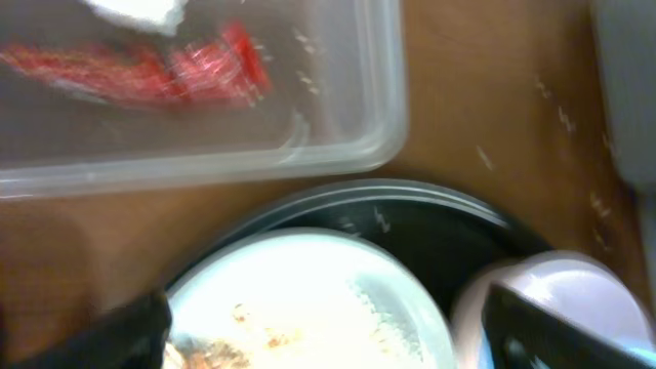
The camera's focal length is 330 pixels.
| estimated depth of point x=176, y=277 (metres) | 0.182 |
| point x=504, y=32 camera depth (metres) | 0.274 |
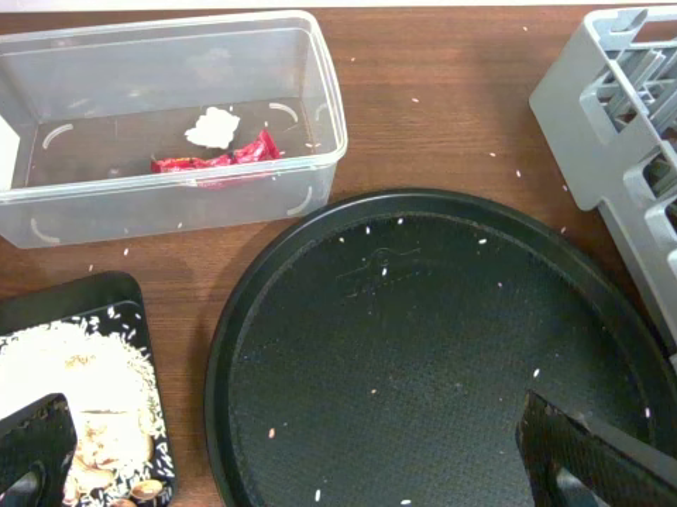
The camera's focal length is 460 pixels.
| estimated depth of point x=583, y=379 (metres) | 0.385 |
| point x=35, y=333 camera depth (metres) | 0.358 |
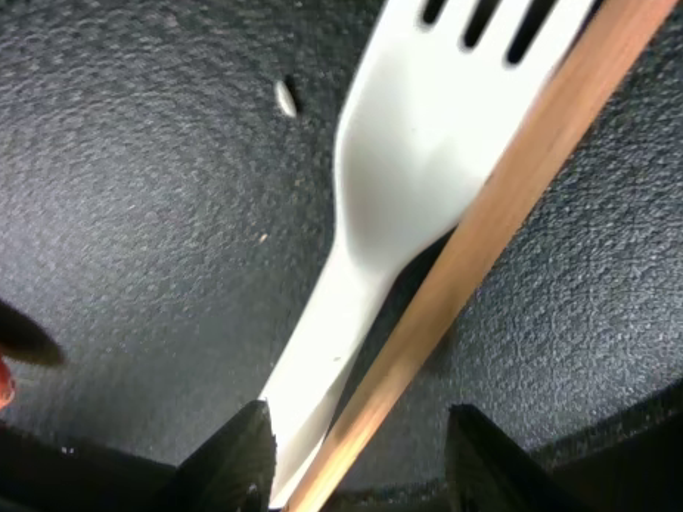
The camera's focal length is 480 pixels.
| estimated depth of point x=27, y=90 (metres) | 0.094 |
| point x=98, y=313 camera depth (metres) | 0.127 |
